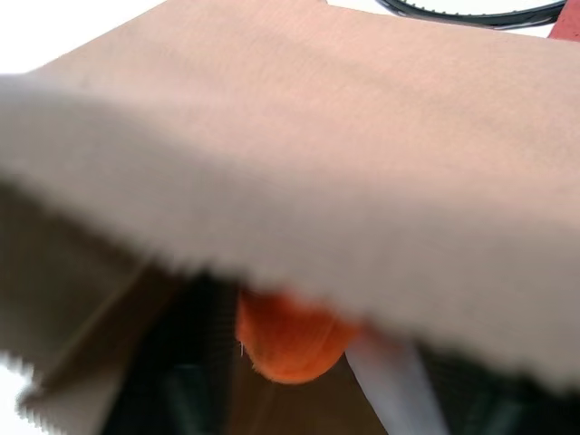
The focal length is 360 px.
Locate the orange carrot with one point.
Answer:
[287, 337]

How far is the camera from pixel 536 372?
6.7cm
